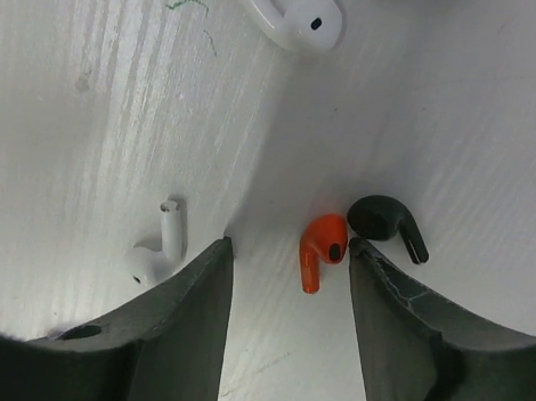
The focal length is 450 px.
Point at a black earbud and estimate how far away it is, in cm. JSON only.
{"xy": [386, 222], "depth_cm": 13.7}
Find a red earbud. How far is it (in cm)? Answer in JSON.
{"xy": [322, 250], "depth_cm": 14.2}
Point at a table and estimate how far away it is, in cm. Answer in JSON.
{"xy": [68, 92], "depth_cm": 12.8}
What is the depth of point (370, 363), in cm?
11.3
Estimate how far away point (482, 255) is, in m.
0.152
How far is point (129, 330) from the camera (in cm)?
7.4
